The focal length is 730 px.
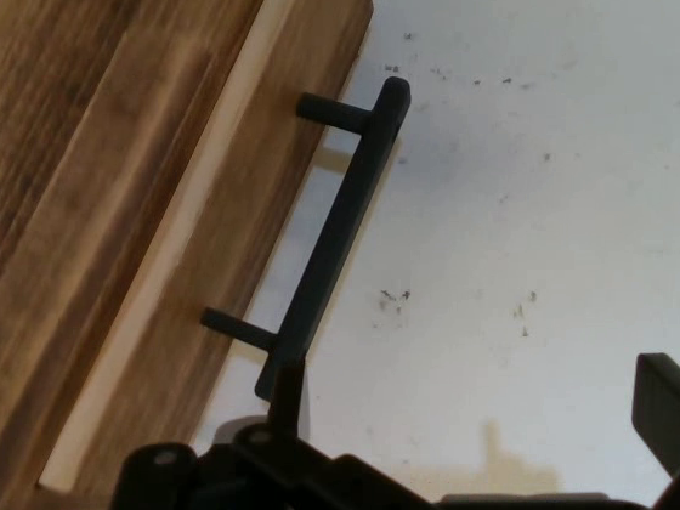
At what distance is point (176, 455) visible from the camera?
122 mm

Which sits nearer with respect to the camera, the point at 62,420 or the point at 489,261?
the point at 62,420

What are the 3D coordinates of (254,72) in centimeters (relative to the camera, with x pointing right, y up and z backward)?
(-4.1, 8.7, -34.9)

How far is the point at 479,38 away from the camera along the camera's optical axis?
0.469 m

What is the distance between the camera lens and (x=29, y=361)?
310 millimetres

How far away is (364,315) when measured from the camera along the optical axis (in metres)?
0.427

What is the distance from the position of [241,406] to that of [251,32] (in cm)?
20.8

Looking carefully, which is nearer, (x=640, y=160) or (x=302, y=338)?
(x=302, y=338)

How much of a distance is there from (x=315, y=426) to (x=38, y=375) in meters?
0.159

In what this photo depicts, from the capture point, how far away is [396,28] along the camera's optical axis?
19.06 inches

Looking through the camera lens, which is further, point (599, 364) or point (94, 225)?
point (599, 364)

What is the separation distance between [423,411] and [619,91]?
221mm

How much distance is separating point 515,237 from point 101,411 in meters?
0.242

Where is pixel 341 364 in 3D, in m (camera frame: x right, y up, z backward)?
(0.001, -0.063, -0.420)

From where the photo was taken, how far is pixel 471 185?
1.440ft

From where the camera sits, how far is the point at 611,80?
44.2 centimetres

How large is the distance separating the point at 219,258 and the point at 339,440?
124 mm

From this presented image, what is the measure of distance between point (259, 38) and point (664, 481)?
295 millimetres

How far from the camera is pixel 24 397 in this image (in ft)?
1.010

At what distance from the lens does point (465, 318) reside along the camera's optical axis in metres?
0.415

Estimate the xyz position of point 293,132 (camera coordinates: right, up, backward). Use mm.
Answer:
(-26, 68, -408)

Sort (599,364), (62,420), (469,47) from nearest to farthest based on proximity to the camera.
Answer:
(62,420), (599,364), (469,47)

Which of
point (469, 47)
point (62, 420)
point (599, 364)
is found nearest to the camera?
point (62, 420)
